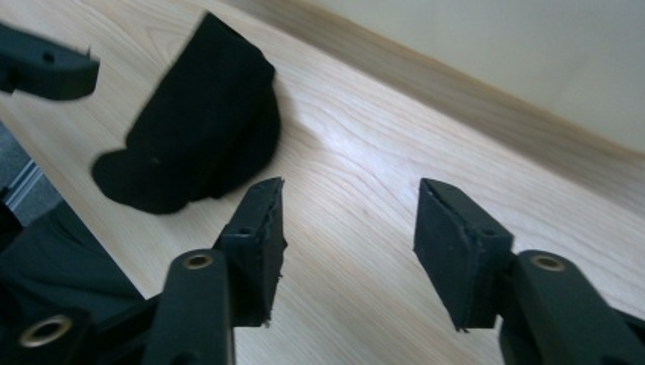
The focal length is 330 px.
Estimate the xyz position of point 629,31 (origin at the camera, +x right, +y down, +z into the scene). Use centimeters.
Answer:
(8.5, -4.2, 9.1)

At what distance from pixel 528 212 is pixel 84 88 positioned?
17.4 cm

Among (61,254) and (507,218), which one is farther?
(61,254)

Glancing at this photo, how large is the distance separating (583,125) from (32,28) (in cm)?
41.3

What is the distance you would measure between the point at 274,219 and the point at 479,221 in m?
0.05

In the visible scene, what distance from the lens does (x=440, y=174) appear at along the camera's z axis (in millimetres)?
157

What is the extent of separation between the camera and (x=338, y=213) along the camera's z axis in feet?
0.54

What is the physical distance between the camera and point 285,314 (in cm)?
15.8

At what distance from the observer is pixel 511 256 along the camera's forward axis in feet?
0.22

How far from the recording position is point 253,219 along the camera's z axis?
74mm

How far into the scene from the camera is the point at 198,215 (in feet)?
0.61

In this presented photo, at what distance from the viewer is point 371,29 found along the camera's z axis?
0.597 ft

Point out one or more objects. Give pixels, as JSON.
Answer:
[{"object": "cloth", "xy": [201, 126]}]

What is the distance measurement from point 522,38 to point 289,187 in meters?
0.12

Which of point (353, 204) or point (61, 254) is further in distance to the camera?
point (61, 254)

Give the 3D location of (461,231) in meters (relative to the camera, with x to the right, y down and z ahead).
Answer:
(0.031, 0.011, 0.072)

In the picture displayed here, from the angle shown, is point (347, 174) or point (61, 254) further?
point (61, 254)

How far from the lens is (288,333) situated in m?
0.15
